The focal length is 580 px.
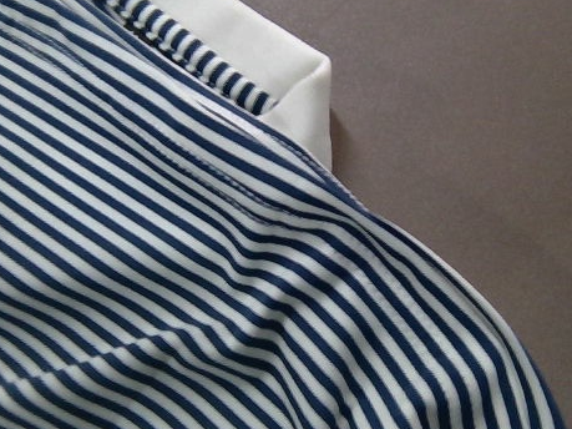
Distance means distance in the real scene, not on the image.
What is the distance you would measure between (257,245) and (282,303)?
2.0cm

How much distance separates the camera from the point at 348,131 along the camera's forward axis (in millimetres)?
195

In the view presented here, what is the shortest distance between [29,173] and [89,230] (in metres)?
0.03

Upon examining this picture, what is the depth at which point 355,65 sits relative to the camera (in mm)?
202

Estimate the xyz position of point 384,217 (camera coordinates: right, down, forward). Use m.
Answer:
(0.032, 0.001, 0.184)

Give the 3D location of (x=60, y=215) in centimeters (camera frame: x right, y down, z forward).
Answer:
(-7.2, 0.0, 18.8)

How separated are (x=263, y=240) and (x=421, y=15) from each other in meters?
0.10

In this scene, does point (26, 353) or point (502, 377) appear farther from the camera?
point (26, 353)

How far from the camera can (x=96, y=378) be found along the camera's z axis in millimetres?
170

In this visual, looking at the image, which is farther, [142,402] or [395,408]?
[142,402]

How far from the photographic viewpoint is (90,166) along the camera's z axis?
19.3 cm

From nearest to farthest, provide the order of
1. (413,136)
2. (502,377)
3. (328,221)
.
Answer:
(502,377), (328,221), (413,136)

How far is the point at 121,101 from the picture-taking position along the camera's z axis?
0.638 feet

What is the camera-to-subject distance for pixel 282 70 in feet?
0.65

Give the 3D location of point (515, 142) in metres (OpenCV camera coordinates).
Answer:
(0.074, -0.023, 0.184)

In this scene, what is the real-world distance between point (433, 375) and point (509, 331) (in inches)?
0.96

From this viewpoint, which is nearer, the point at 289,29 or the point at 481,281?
the point at 481,281

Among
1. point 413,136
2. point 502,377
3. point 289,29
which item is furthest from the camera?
point 289,29

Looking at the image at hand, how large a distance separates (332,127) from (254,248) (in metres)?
0.05

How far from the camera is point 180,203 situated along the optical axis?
185mm

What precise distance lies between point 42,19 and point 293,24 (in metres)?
0.09

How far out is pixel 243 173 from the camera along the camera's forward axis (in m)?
0.18

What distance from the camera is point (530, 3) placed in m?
0.20
